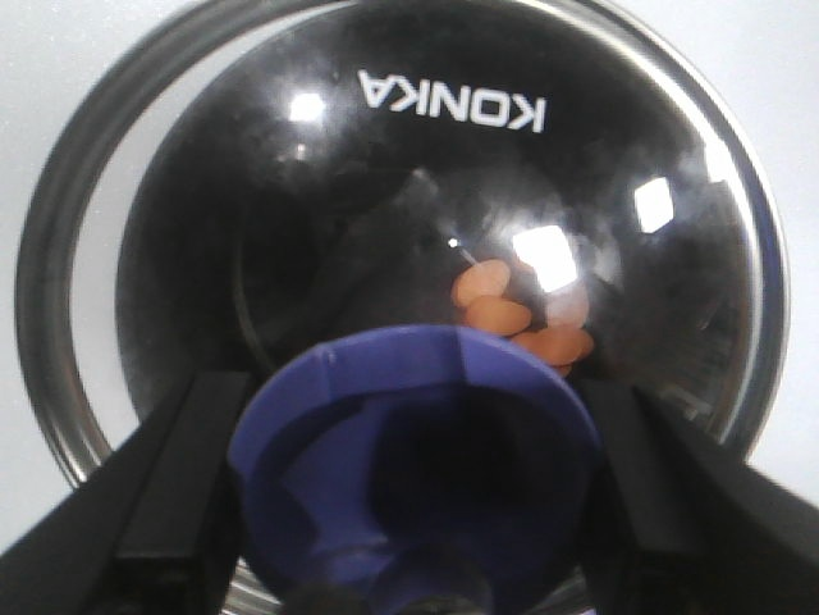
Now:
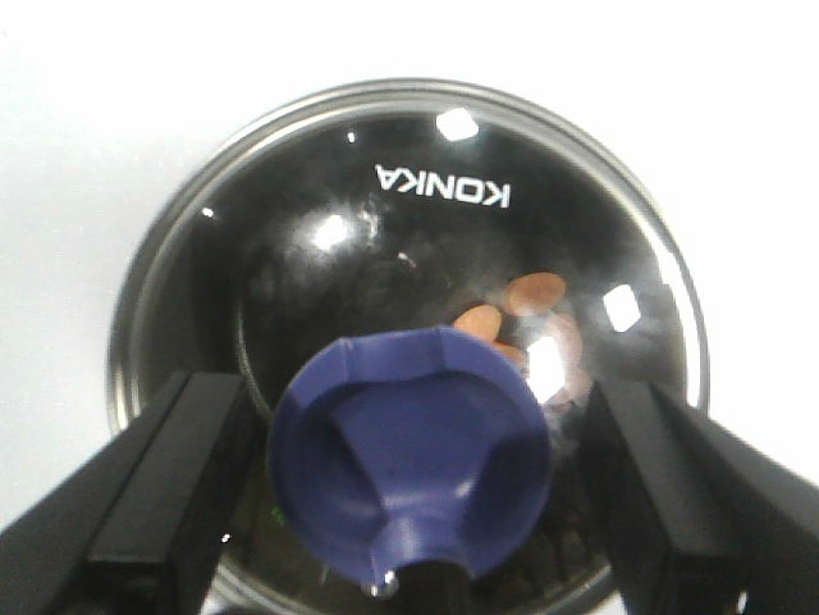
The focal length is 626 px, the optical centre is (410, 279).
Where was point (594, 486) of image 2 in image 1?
on the gripper
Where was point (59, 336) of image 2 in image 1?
hidden
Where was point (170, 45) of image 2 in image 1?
out of view
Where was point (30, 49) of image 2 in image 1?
out of view
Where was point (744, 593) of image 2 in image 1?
on the gripper
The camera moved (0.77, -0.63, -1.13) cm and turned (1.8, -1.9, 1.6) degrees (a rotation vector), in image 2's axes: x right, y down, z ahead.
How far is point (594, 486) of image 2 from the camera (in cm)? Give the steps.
Match in image 1: it moves with the camera, so can't triangulate
Depth ≈ 9.9 cm
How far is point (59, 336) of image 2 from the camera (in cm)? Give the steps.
Match in image 1: hidden, so can't triangulate
Depth ≈ 27.9 cm
